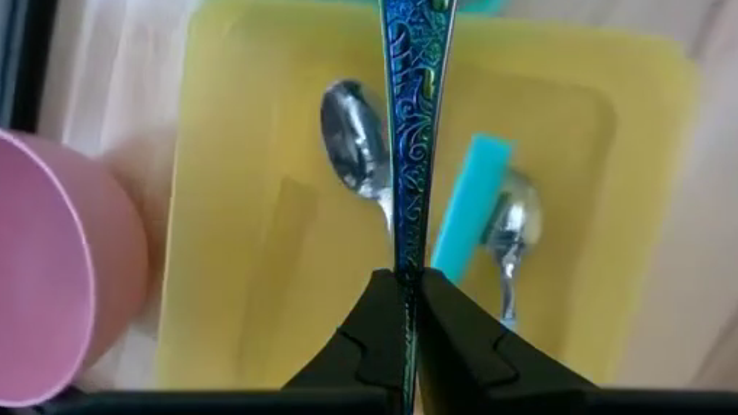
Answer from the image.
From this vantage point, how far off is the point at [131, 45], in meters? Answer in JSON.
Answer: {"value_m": 0.280}
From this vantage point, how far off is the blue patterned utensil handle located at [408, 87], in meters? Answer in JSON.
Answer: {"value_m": 0.089}
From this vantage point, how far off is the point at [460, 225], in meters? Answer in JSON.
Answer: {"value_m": 0.207}
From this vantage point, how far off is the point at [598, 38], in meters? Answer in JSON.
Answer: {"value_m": 0.205}
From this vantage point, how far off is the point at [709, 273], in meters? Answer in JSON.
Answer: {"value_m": 0.202}
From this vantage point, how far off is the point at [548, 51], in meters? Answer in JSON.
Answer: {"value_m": 0.211}
